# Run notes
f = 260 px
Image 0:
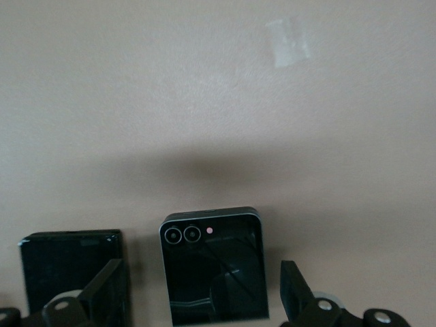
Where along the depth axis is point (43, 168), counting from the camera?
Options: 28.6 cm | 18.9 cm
18.9 cm
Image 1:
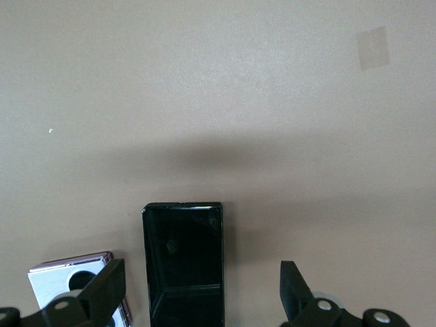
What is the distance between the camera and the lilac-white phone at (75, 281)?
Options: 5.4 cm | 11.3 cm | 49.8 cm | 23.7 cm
23.7 cm
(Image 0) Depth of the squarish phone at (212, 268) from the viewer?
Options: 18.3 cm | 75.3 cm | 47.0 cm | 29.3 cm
18.3 cm
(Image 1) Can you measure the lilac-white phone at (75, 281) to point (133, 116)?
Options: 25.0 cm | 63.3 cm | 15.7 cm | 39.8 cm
15.7 cm
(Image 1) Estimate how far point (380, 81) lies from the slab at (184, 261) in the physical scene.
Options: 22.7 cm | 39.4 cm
22.7 cm
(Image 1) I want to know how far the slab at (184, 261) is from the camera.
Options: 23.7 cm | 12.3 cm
23.7 cm
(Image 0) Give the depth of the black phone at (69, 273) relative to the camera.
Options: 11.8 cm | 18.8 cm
18.8 cm
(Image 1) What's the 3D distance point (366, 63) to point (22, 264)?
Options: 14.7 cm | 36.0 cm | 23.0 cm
36.0 cm
